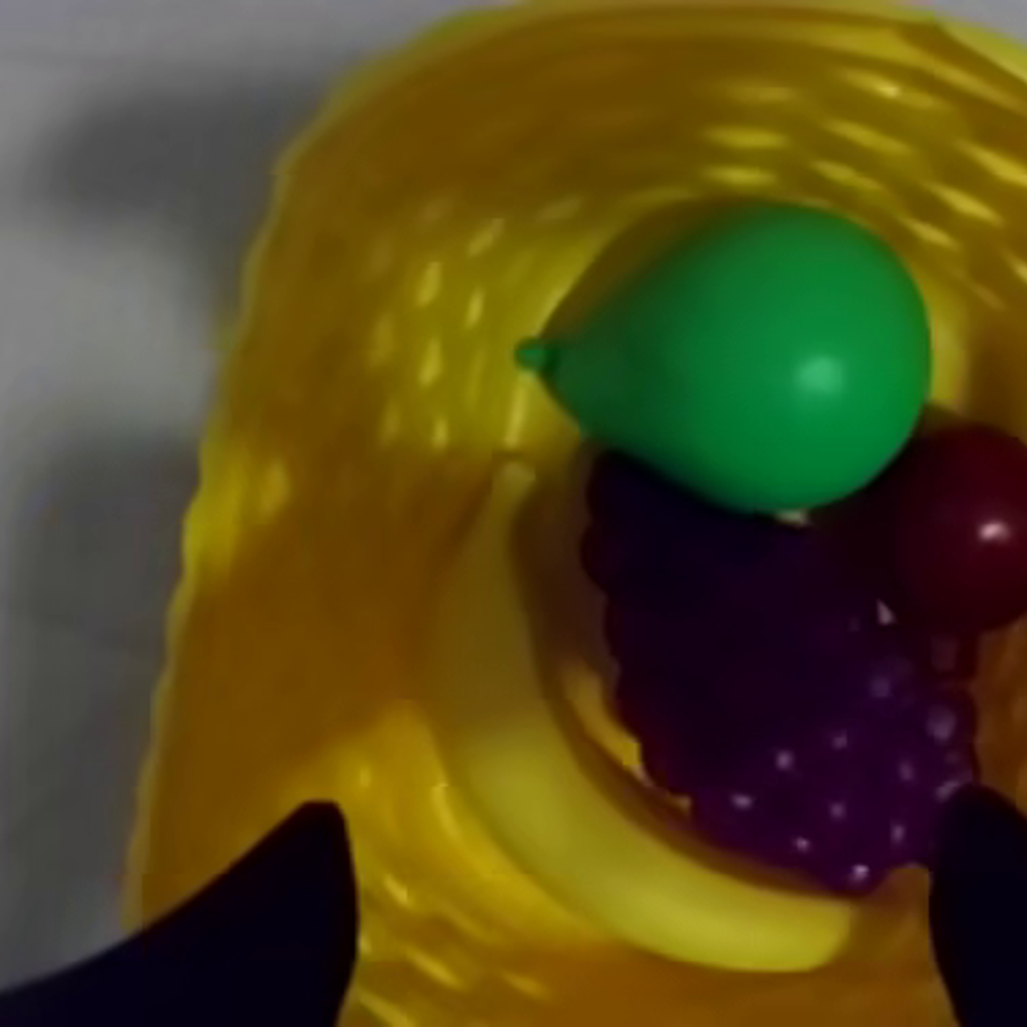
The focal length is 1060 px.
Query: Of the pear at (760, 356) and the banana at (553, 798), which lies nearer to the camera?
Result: The pear
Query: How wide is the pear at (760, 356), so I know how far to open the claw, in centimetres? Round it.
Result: 7 centimetres
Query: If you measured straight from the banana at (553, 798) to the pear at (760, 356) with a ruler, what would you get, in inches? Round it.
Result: 4 inches
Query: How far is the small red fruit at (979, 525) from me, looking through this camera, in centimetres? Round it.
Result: 22 centimetres
